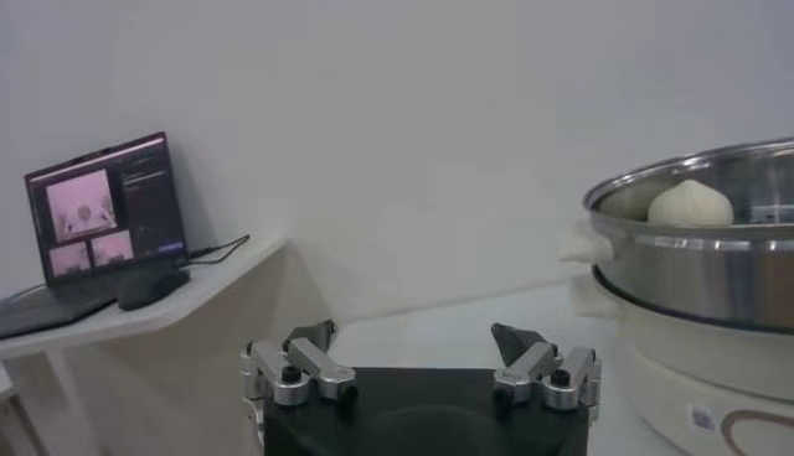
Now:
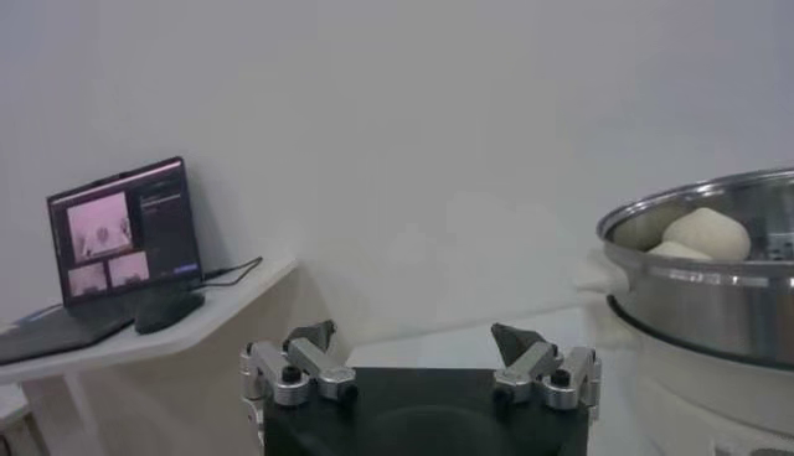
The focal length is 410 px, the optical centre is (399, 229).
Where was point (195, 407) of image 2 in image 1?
[183, 386]
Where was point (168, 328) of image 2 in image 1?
[151, 305]
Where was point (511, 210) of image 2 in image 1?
[500, 186]
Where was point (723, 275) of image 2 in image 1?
[706, 241]
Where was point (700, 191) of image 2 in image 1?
[686, 164]
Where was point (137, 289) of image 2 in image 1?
[120, 268]
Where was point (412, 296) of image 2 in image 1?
[400, 274]
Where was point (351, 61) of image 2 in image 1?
[338, 34]
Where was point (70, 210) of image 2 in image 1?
[49, 188]
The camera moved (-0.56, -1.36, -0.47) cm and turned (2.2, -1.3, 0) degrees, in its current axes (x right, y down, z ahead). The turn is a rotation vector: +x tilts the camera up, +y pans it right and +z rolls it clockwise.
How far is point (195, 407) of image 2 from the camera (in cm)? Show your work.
Match in image 1: (183, 386)
Lens distortion: small
Corrected for the turn = (183, 386) rotated by (-2.2, 1.3, 0) degrees = (192, 402)
Shift in y = 402 - 407 = -5 px, too small to triangulate
Depth ~ 95.7 cm
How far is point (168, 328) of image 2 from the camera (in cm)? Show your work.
Match in image 1: (151, 305)
Lens distortion: small
Corrected for the turn = (151, 305) rotated by (-2.2, 1.3, 0) degrees = (162, 320)
Shift in y = 320 - 328 = -8 px, too small to triangulate
Depth ~ 55.8 cm
